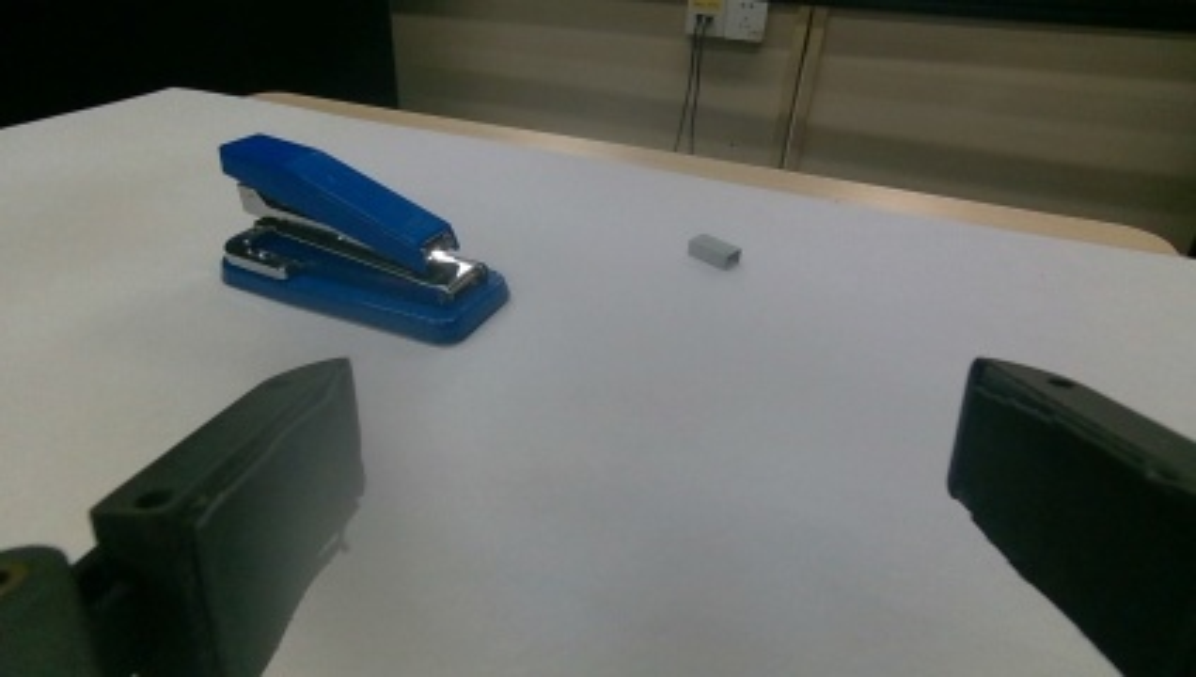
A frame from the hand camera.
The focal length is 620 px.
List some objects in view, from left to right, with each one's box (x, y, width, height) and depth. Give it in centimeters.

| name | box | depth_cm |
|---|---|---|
| blue stapler | [220, 135, 288, 209] | 26.7 |
| small gray block | [688, 234, 54, 37] | 30.6 |

